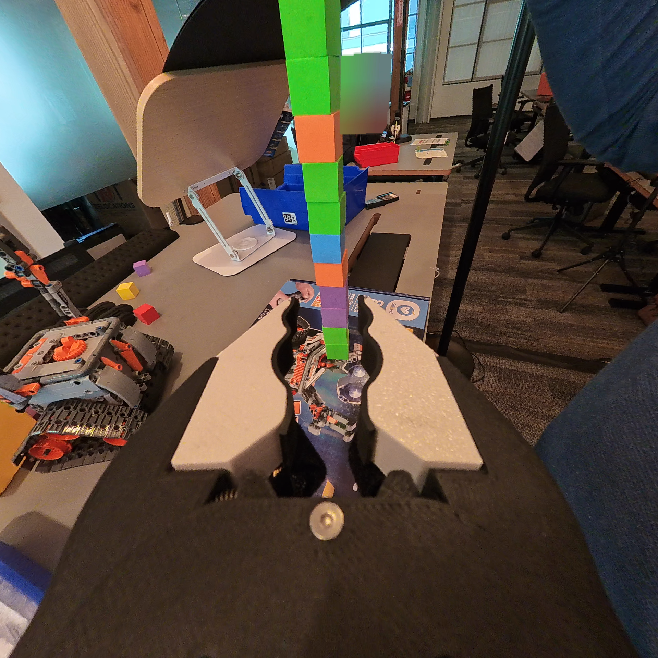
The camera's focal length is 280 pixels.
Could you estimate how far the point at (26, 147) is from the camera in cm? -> 160.0 cm
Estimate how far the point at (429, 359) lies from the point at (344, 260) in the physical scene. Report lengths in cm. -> 17.0 cm
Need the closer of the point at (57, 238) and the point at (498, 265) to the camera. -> the point at (57, 238)
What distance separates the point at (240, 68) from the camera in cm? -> 41.3 cm
